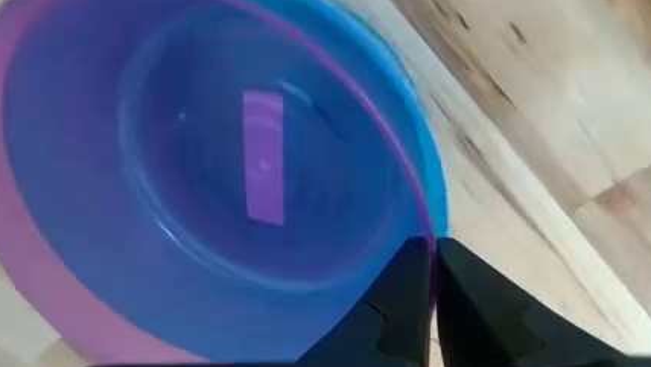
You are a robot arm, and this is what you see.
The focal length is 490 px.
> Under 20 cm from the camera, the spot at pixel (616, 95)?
yes
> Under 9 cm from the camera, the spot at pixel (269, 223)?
no
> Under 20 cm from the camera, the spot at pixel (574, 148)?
yes
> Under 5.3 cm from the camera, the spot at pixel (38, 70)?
no
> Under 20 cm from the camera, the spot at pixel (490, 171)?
yes
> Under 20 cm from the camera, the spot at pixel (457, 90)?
yes
